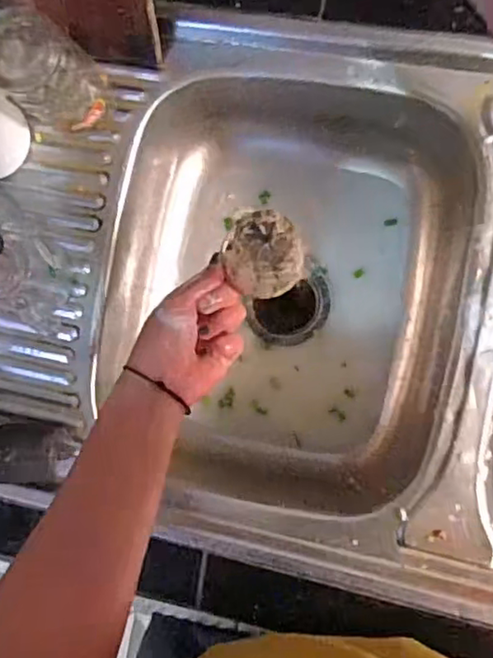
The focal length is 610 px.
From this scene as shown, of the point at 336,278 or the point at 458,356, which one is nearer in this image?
the point at 458,356

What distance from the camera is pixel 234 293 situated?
507 mm

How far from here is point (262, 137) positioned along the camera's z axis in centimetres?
70.4

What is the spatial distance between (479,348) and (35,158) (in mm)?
467

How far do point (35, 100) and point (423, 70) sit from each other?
1.122 feet

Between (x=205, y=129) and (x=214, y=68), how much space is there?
11.5cm

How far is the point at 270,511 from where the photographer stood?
589 millimetres

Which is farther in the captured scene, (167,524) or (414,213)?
(414,213)

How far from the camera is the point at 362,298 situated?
2.334 ft

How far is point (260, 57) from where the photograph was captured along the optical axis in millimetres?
583

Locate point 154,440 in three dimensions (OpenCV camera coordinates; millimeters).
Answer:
(-68, 82, 450)

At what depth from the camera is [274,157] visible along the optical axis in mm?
711

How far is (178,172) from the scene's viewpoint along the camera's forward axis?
2.293ft

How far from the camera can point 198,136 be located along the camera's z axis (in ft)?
2.287

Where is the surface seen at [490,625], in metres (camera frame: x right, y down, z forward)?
(0.210, 0.256, 0.552)

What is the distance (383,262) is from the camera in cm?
71.3

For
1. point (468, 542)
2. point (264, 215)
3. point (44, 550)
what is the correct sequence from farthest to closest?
point (468, 542) → point (264, 215) → point (44, 550)

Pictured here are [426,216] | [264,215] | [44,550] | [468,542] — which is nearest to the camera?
[44,550]

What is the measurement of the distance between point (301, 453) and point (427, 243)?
272 mm

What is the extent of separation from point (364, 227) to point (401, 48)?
21.0 cm

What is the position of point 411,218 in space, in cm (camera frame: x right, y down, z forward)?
(18.3, -12.4, 69.4)

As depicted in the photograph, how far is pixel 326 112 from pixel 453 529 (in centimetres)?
44.1

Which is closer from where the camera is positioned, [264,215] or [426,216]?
[264,215]
